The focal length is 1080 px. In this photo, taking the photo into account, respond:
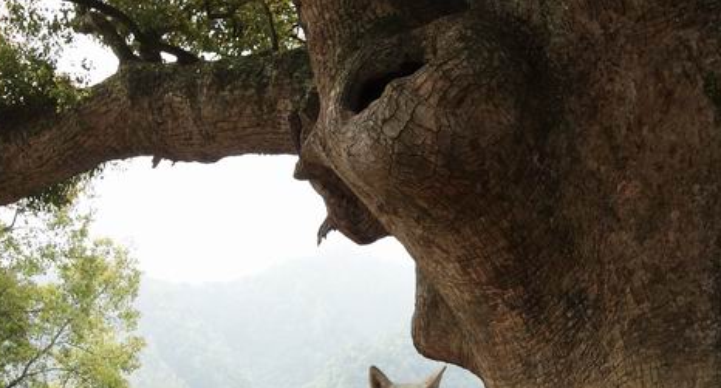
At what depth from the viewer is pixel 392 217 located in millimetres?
8243

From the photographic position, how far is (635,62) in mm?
7817

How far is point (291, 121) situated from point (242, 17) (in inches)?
147

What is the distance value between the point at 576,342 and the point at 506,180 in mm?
1436

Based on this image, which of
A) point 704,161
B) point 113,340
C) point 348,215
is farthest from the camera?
point 113,340

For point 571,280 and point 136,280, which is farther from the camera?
point 136,280

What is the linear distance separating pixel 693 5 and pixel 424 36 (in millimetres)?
1930

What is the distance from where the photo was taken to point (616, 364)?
7943mm

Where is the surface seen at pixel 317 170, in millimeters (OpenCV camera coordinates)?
(-389, -213, 9803)

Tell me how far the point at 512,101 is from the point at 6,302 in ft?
63.4

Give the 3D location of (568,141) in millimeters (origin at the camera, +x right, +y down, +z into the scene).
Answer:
(1519, -386, 7914)

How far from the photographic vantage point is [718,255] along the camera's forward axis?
7695 mm

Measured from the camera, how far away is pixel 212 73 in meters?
11.0

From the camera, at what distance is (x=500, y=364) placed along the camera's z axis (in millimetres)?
8683

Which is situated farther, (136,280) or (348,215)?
(136,280)

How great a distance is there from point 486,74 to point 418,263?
2213mm

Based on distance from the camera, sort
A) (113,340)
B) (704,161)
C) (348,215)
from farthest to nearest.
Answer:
(113,340)
(348,215)
(704,161)

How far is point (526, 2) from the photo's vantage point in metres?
8.09

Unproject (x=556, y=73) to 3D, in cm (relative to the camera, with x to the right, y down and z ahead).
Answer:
(144, -89, 797)

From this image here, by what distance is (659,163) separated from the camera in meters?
7.83

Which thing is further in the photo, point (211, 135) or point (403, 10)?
point (211, 135)

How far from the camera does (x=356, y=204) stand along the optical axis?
1018cm

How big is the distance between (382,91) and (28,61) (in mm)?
5824
